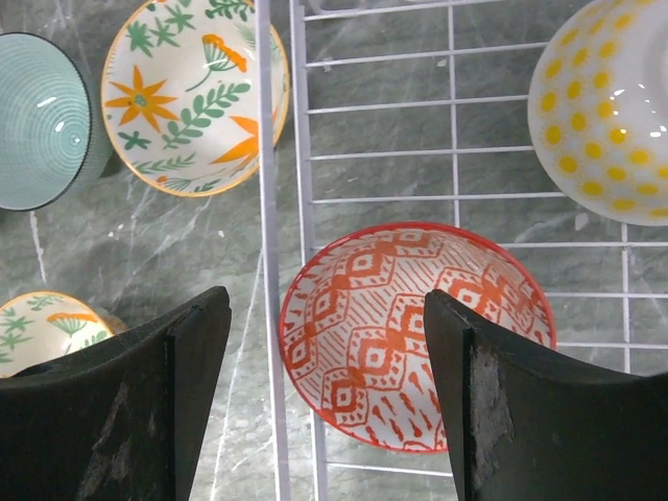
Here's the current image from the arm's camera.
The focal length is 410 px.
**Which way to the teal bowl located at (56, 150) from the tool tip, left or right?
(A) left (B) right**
(A) left

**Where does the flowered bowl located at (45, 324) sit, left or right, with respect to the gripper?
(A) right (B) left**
(B) left

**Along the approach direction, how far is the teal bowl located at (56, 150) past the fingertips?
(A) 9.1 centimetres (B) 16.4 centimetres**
(B) 16.4 centimetres

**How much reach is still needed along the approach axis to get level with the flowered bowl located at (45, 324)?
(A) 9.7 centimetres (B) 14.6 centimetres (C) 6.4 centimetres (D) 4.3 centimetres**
(C) 6.4 centimetres

